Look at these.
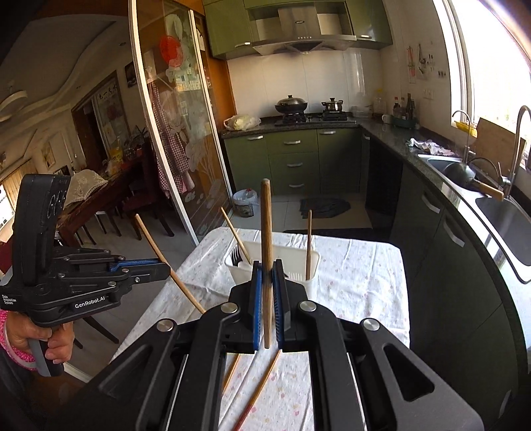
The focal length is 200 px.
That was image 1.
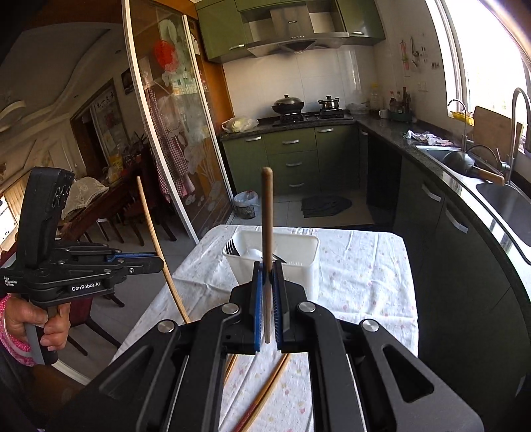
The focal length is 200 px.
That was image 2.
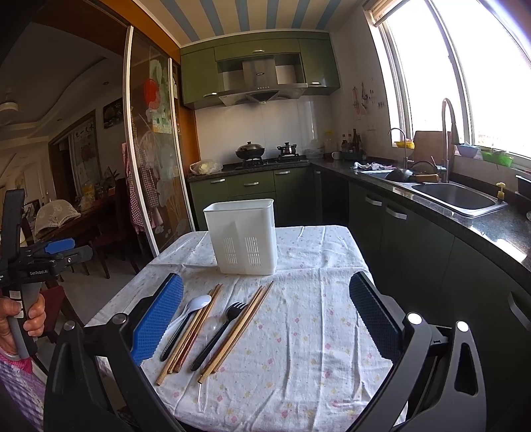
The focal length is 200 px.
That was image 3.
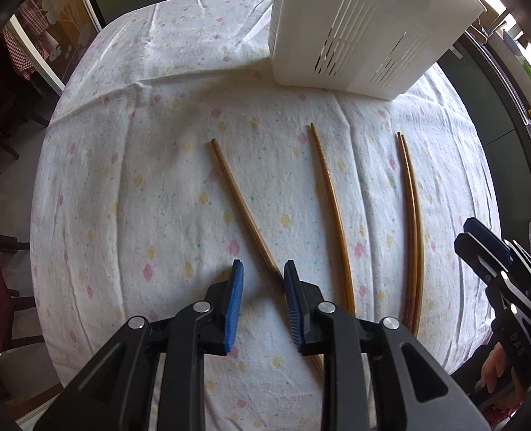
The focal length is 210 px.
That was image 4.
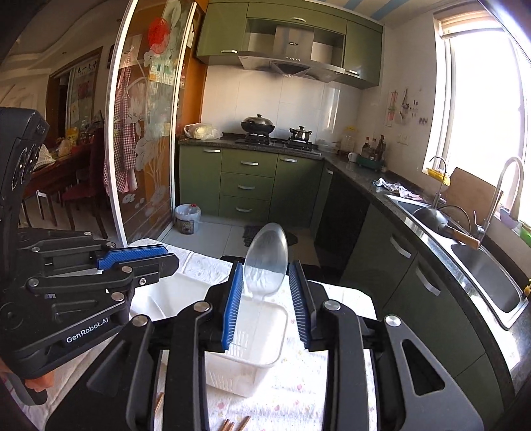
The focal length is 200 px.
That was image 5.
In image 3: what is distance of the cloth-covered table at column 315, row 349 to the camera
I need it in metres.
0.24 metres
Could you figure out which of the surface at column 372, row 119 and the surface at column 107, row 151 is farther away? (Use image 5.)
the surface at column 372, row 119
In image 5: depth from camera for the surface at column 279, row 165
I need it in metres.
1.68 metres
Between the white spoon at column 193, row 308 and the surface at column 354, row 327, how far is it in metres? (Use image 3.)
0.28 metres
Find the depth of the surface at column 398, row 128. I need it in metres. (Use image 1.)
1.30 metres
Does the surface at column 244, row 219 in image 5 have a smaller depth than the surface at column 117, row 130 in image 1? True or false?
true
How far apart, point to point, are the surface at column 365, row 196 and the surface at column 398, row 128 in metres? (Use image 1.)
0.67 metres
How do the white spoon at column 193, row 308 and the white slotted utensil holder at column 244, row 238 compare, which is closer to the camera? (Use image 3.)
the white spoon
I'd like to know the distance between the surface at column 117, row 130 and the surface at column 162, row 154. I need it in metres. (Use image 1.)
2.63 metres
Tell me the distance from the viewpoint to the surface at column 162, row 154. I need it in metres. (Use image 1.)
1.04 metres
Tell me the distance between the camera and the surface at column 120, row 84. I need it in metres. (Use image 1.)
2.01 metres
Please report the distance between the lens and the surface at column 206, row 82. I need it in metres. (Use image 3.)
1.80 metres
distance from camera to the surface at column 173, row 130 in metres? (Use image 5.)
1.47 metres
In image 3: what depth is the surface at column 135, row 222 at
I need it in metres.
1.46 metres
